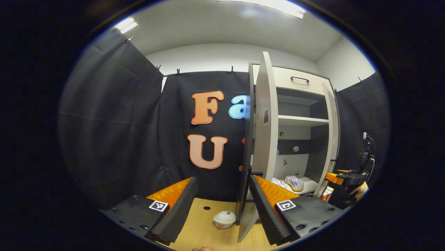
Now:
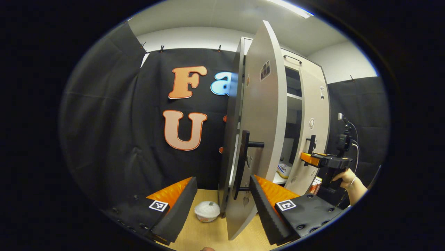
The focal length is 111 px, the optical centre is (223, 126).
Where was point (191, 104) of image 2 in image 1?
[212, 129]
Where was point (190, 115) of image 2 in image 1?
[212, 138]
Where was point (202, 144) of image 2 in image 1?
[223, 163]
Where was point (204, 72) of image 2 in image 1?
[221, 97]
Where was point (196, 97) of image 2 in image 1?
[216, 122]
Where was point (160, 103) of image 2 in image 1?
[184, 128]
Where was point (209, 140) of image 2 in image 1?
[230, 160]
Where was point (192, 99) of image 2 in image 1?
[213, 124]
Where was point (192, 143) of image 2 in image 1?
[215, 163]
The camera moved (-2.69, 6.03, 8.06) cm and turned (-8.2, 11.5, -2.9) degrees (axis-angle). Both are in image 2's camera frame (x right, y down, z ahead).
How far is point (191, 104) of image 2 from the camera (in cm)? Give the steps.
In image 1: (212, 129)
Lens distortion: small
Without the rotation = (212, 129) rotated by (8.2, -11.5, 2.9) degrees = (189, 112)
Parallax in y = 112 − 104 = 8 px, too small to triangulate
Estimated depth ≈ 71.6 cm
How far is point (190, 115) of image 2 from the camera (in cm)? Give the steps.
In image 1: (212, 138)
Lens distortion: small
Without the rotation = (212, 138) rotated by (8.2, -11.5, 2.9) degrees = (189, 121)
Parallax in y = 121 − 115 = 6 px, too small to triangulate
Estimated depth ≈ 71.7 cm
